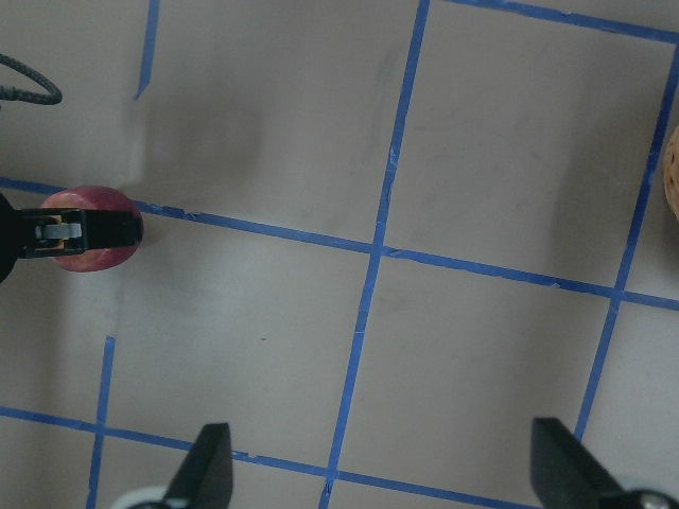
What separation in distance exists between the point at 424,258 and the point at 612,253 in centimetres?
17.8

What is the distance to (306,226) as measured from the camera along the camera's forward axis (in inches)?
18.76

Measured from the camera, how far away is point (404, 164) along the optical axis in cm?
46.5

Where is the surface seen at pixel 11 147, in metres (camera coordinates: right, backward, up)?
(-0.321, -0.476, 0.104)

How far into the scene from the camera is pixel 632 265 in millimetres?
471

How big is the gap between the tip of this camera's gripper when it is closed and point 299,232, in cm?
33.1

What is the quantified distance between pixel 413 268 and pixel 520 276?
0.10 metres

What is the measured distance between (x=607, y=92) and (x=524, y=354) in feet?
0.84

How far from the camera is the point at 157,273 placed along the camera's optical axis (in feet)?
1.60

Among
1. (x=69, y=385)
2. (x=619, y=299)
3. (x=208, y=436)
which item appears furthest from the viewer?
(x=69, y=385)

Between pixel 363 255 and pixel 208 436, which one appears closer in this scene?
pixel 208 436

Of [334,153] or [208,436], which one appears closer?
[208,436]

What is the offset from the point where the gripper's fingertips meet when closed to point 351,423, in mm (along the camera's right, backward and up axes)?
(-2, -343, -115)

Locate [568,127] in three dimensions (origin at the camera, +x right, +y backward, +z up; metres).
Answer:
(0.209, -0.455, 0.117)

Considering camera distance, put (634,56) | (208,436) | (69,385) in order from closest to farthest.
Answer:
(208,436), (634,56), (69,385)

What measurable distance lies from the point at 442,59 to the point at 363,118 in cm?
8.9

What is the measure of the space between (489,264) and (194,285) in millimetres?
289

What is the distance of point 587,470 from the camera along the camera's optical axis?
0.11 m

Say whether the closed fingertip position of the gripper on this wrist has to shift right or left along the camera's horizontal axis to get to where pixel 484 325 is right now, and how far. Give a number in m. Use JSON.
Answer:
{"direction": "right", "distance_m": 0.128}

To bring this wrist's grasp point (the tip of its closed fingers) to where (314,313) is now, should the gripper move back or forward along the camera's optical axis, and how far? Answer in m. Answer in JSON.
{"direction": "forward", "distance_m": 0.328}

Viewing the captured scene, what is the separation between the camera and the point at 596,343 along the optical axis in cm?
48.3

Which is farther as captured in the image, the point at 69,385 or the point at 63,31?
the point at 69,385

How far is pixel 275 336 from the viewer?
0.49 metres

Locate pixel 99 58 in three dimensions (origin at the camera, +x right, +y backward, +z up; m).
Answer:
(-0.227, -0.461, 0.184)

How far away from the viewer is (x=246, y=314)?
49.1cm

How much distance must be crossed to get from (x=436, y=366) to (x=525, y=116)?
254mm

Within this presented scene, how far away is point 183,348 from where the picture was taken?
0.50m
